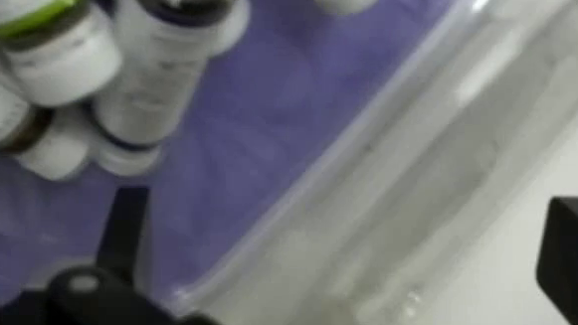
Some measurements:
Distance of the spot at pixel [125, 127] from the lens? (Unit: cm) 19 cm
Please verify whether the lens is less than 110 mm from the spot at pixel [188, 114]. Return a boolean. false
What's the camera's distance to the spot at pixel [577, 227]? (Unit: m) 0.15 m
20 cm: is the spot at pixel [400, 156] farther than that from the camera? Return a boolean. true
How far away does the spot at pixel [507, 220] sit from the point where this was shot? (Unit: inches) 15 in
